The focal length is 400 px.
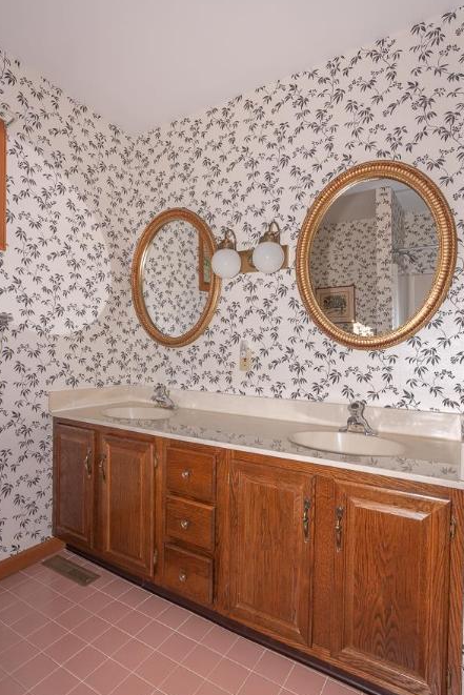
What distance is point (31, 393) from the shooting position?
7.07ft

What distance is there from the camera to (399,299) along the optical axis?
176cm

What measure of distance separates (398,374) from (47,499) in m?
2.01

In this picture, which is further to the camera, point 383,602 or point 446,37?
point 446,37

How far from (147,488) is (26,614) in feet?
2.49

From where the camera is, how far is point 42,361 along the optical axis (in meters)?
2.21

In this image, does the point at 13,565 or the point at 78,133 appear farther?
the point at 78,133

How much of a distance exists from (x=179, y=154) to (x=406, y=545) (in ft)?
7.88

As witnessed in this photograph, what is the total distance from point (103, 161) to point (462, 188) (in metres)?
2.07

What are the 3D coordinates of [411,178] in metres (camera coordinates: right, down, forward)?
(0.77, -0.73, 1.73)

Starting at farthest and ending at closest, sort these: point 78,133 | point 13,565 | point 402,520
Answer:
point 78,133 → point 13,565 → point 402,520

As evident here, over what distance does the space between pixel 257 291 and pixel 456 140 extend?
1087 millimetres

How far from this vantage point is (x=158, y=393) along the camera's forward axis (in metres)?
2.43

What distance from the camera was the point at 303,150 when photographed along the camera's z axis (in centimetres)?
204

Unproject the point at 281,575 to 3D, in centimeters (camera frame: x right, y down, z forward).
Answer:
(19, 86, 148)

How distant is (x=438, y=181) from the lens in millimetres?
1706

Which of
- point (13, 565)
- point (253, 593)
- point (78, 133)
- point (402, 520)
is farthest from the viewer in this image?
point (78, 133)

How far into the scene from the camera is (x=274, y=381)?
210cm

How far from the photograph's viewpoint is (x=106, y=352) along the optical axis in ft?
8.56

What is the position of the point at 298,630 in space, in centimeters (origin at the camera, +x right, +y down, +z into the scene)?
(24, 105, 144)

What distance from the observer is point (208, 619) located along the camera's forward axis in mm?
1739

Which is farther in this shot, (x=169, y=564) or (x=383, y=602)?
(x=169, y=564)

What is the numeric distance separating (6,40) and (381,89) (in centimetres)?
180
